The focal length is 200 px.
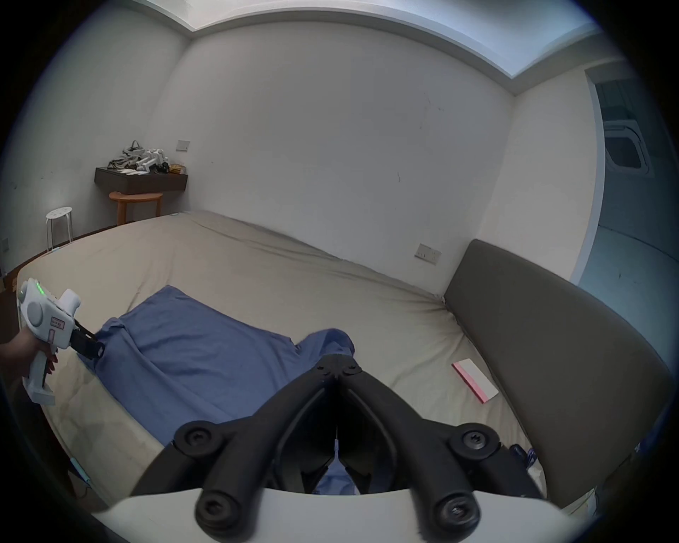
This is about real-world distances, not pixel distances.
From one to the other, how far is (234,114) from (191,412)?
174.7cm

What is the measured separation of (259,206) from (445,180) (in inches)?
50.94

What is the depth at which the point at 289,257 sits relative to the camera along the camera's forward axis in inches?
41.76

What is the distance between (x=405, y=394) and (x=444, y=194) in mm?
1207

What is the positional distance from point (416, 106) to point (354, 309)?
134.0 cm

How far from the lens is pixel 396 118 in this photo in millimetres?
1018

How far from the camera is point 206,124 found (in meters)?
1.09

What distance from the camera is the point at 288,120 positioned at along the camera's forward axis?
42.50 inches

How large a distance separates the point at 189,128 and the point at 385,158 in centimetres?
167.2

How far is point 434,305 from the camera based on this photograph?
1179 millimetres

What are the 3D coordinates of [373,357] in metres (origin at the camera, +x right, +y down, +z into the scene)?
(0.104, 0.265, 0.581)

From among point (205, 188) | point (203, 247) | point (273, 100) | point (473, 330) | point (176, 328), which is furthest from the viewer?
point (205, 188)

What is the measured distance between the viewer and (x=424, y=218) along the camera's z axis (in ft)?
4.02

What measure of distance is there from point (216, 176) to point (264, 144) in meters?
0.46

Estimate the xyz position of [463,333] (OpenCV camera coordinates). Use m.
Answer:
(0.675, 0.340, 0.932)

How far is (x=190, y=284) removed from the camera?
55.9 centimetres

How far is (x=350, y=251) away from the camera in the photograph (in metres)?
1.35

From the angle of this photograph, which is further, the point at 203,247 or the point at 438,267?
the point at 438,267

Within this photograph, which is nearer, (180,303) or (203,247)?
(180,303)

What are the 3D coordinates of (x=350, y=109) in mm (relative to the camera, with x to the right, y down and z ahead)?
(70, -1055, 1027)

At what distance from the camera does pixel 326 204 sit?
1.26 meters

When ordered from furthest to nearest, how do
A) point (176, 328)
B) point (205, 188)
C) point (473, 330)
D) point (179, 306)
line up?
1. point (205, 188)
2. point (473, 330)
3. point (179, 306)
4. point (176, 328)
